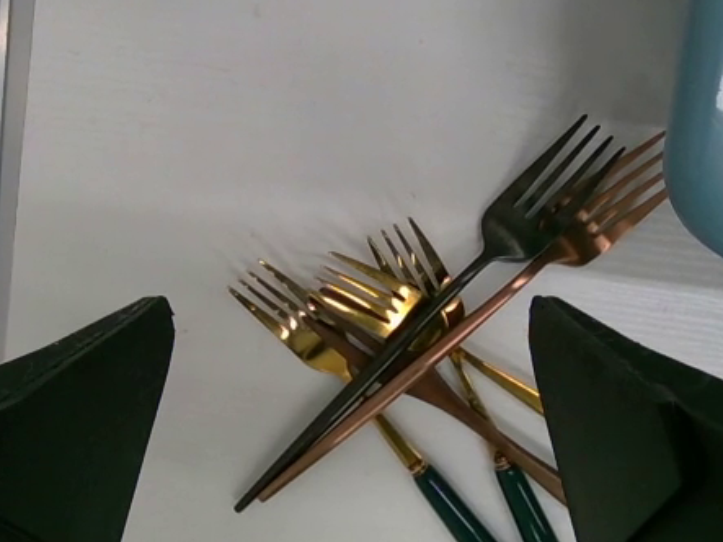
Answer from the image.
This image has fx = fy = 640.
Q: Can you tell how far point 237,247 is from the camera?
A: 27.2 cm.
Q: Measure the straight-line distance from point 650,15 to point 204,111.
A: 18.1 cm.
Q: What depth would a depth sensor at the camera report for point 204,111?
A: 26.8 cm.
